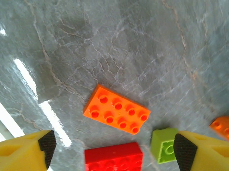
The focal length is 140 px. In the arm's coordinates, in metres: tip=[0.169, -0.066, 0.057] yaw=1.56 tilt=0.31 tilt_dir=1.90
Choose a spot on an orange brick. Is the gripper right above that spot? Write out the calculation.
Orange brick: at (117, 114)
Where the gripper would land: (102, 108)
Offset right in the image ≈ 0.015 m
Offset up in the image ≈ -0.009 m
Image right, in the arm's axes = (cos(yaw), sin(yaw)) = (cos(1.56), sin(1.56)) = (0.011, 1.000)
Image up, in the arm's axes = (-sin(yaw), cos(yaw)) = (-1.000, 0.011)
Move = offset right × image right + offset up × image up = 0.015 × (0.011, 1.000) + (-0.009) × (-1.000, 0.011) = (0.009, 0.015) m
Target = tip + move = (0.169, -0.066) + (0.009, 0.015) = (0.178, -0.051) m
Distance to move = √(0.009² + 0.015²) = 0.017 m
Lined up (within 0.02 m)? 0.017 < 0.02, so yes
